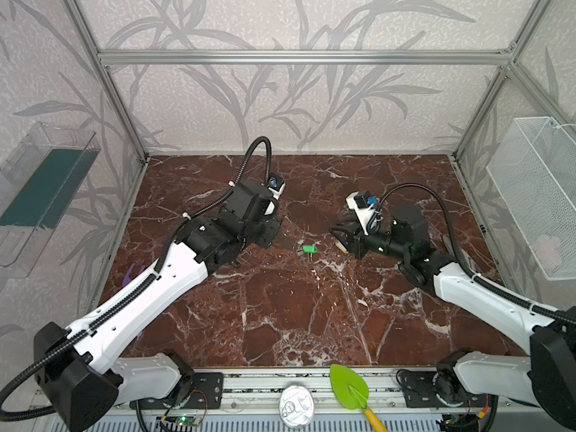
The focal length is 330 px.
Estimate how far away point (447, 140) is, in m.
1.25
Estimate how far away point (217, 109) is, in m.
1.13
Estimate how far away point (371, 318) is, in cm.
86.5
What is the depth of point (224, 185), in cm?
113.9
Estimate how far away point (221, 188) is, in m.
1.14
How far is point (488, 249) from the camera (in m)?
1.00
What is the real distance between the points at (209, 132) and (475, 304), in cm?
97.0
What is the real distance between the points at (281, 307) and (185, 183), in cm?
54.5
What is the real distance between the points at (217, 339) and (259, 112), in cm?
71.2
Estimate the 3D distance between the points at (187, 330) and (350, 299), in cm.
43.2
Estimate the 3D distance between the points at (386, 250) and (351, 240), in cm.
7.9
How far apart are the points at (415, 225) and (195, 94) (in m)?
0.80
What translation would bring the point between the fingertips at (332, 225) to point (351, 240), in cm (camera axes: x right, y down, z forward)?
3.2, 2.3, -7.1
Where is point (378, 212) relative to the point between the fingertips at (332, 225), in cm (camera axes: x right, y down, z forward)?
8.1, -4.2, -11.1
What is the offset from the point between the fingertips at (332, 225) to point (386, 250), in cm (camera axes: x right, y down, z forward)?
10.0, 3.8, -10.9
